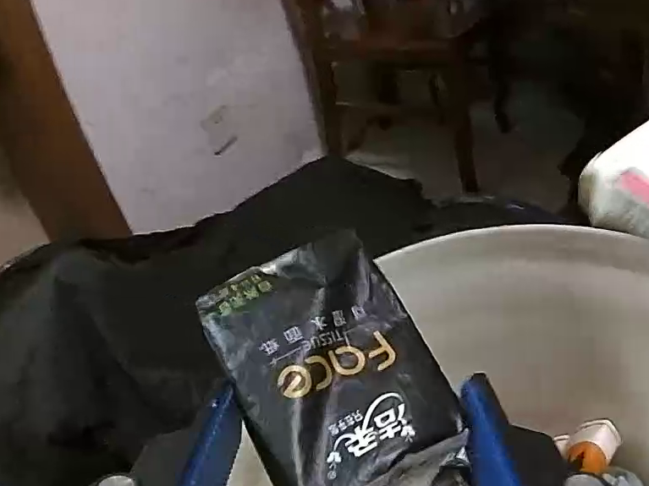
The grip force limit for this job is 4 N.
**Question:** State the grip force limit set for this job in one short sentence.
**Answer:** The grip force limit is 4 N.

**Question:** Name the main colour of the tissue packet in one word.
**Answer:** Black

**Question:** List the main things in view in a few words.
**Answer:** Tissue packet, blue gripper fingers, pale round bin, black bag, wooden chair

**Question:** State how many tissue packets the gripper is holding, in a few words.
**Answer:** One tissue packet

**Question:** Before the grasp: does the black packet seen at (327, 385) fit within a 3 in grip aperture?
**Answer:** Yep.

